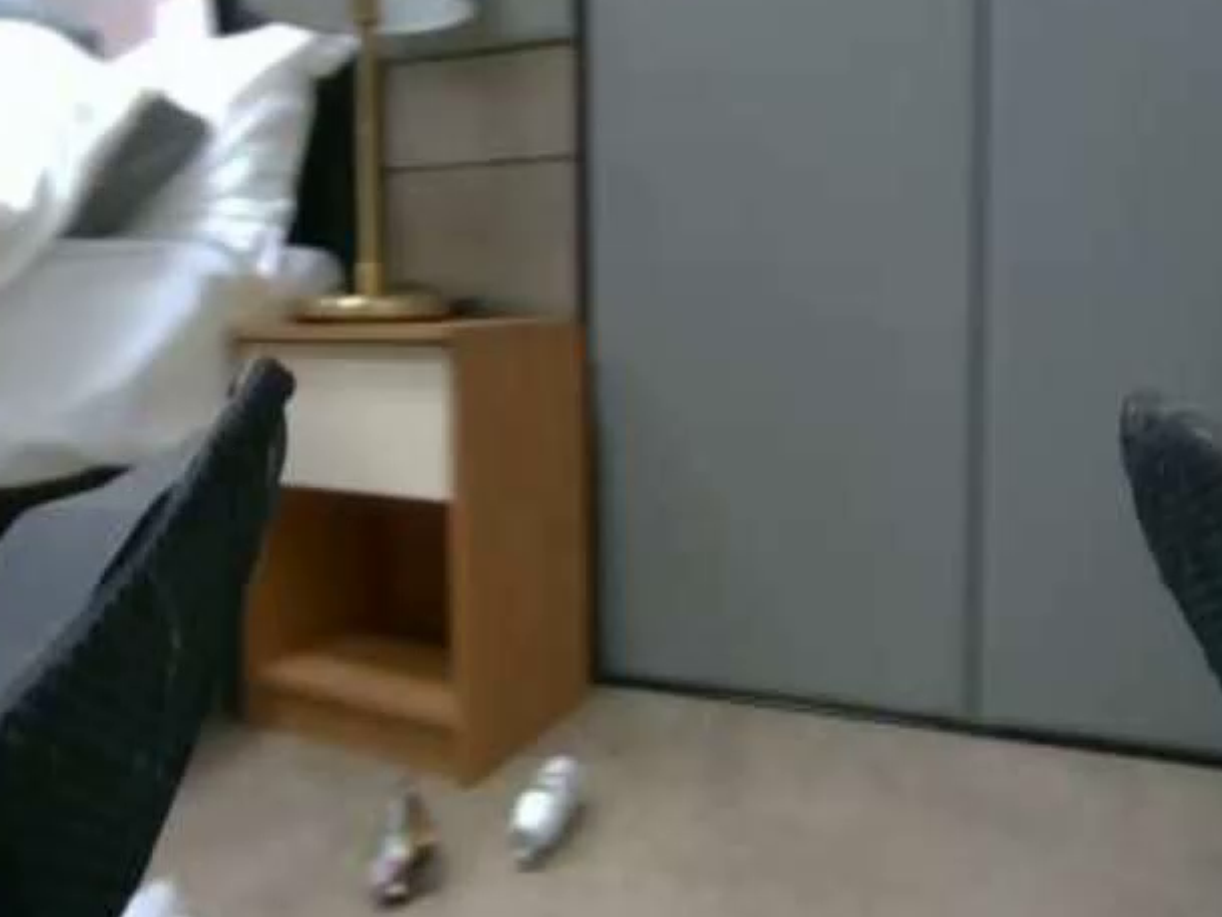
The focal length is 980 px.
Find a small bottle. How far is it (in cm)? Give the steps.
Pixel: (550, 803)
Opposite edges: (514, 857), (579, 763)
Size in the image = √((579 - 514)² + (857 - 763)²) = 114 px
Actual size ≈ 11.9 cm
Distance = focal length · actual size / size in the image = 980 · 11.9 / 114 = 102.3 cm
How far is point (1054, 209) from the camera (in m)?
1.220
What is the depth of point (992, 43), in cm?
123.2
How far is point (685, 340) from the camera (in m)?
1.422
